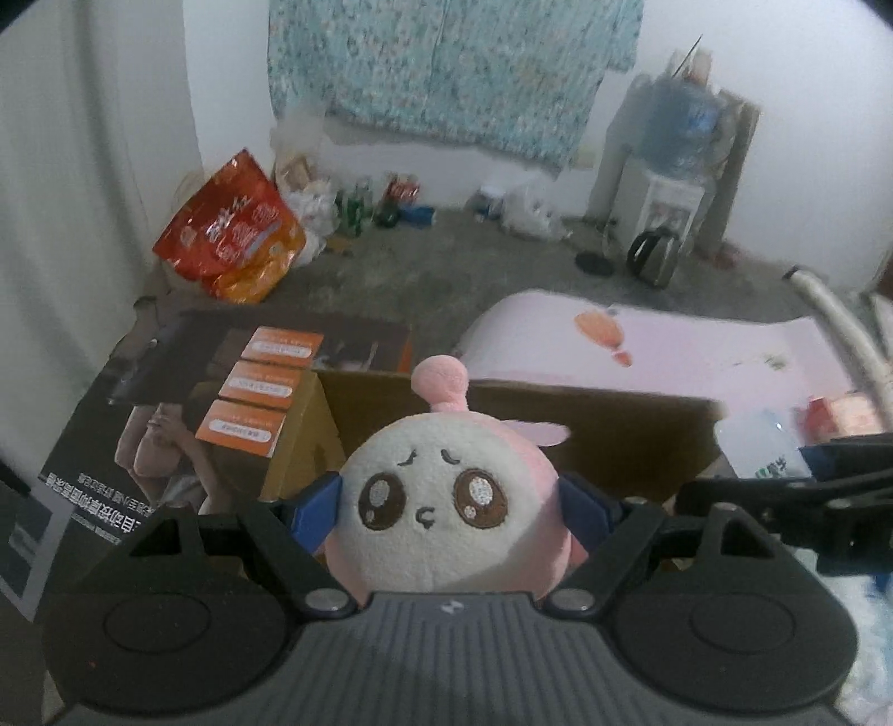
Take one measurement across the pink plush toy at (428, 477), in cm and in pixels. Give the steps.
True size ≈ 7.2 cm
Edge pixels: (341, 479), (557, 475)
Size in pixels = √((557 - 341)² + (479 - 475)²) = 216 px
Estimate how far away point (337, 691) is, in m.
0.042
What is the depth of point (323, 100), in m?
1.246
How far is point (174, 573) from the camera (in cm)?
5.9
